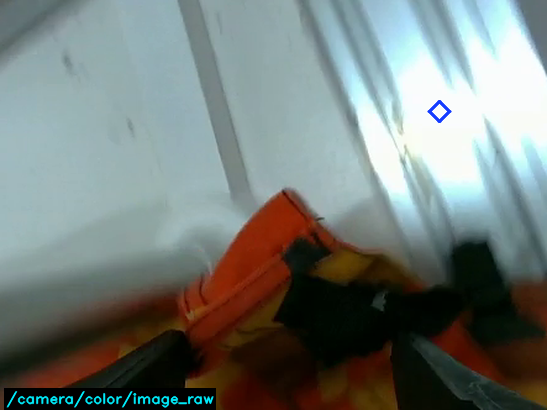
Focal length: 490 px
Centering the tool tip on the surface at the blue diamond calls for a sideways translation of 6 cm right.
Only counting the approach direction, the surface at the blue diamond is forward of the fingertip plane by 10 cm.
